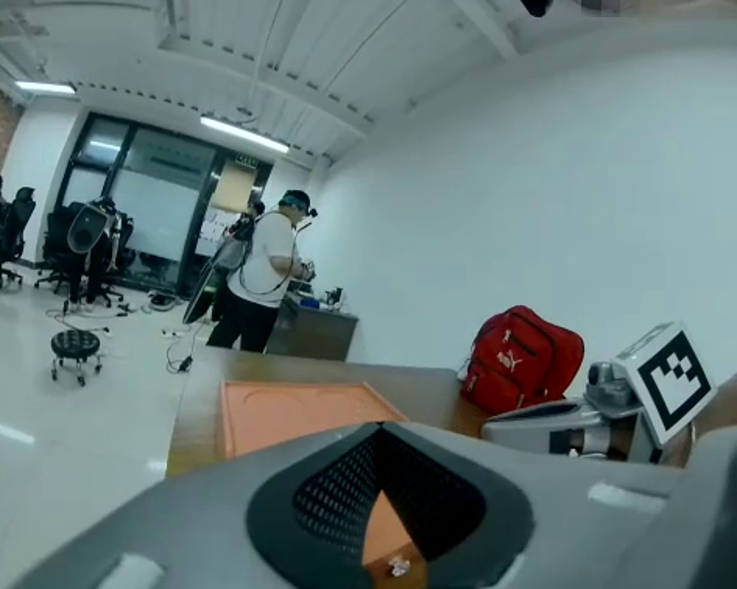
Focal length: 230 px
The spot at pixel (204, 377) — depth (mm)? 372 mm
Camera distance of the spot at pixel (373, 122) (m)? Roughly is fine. 2.42 m
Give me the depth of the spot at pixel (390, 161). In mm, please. 1939 mm
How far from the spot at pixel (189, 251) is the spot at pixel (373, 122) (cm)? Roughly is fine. 311 cm
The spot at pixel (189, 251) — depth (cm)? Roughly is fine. 306 cm
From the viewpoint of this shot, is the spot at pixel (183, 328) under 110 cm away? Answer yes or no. No
